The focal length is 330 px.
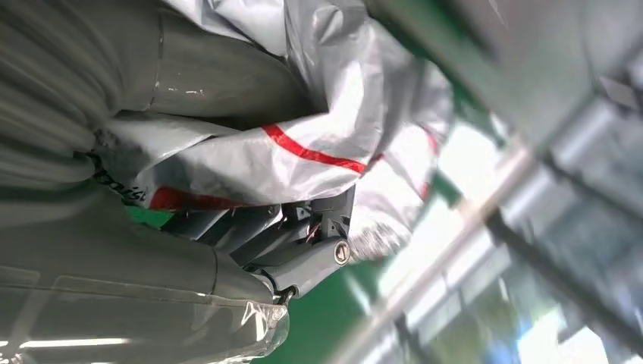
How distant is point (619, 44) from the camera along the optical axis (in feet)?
1.417

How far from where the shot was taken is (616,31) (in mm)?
409

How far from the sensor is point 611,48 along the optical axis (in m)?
0.431
